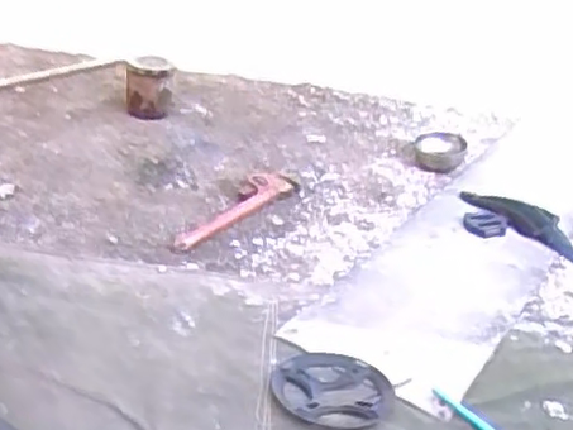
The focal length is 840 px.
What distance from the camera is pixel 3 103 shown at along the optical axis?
220.3cm

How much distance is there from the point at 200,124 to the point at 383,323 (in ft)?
3.10

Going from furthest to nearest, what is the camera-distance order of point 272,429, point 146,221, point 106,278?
point 146,221
point 106,278
point 272,429

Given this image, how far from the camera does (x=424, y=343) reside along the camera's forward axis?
4.319 feet

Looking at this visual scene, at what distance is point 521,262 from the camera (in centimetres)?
155.6

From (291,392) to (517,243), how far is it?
0.61 metres

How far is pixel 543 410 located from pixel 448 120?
3.372 feet

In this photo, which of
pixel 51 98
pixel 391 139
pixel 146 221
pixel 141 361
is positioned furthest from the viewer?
pixel 51 98

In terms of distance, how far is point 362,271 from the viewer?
59.71 inches

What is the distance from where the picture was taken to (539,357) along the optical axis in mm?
1333

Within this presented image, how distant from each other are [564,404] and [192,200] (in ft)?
2.81

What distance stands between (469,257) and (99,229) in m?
0.70

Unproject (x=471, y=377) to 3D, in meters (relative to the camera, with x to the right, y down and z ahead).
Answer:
(0.271, 0.238, 1.251)

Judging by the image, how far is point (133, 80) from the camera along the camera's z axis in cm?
221.7

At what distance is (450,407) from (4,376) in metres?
0.64

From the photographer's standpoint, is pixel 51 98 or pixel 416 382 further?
pixel 51 98

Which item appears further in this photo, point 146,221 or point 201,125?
point 201,125

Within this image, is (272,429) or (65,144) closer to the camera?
(272,429)

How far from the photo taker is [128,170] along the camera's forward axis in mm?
1881

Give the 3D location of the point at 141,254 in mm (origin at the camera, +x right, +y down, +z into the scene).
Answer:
(-270, 74, 1563)

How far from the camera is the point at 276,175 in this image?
5.877 feet

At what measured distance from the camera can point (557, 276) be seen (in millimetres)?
1516

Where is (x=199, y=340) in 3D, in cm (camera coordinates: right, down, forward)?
(-13.7, 19.7, 132.3)
